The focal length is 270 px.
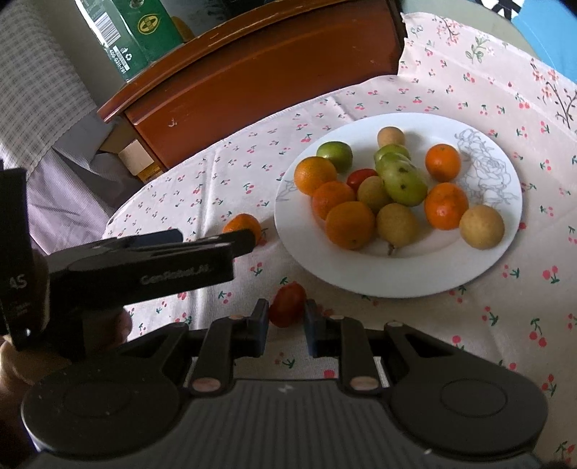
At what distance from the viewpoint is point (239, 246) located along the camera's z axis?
0.573ft

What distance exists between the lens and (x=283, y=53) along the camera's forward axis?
30.2 centimetres

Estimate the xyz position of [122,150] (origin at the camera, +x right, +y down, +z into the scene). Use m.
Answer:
(-0.367, -0.208, 0.502)

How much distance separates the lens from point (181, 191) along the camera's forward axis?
0.351 m

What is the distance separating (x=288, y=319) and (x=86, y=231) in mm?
616

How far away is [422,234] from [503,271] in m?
0.062

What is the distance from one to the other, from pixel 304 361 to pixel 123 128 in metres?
0.752

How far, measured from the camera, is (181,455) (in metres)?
0.033

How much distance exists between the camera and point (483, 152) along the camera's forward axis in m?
0.171

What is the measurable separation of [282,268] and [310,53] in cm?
30.2

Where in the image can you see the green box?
[137,32]

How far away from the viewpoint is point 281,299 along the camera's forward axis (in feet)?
0.465

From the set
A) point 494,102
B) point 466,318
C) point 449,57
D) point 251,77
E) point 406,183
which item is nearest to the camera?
point 466,318

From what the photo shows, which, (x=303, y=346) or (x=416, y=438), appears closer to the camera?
(x=416, y=438)

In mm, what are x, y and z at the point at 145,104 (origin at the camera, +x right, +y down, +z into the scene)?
(-210, -208, 328)

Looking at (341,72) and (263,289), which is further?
(341,72)

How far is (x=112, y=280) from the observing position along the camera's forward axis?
0.316 feet

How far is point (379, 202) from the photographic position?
17.2 centimetres
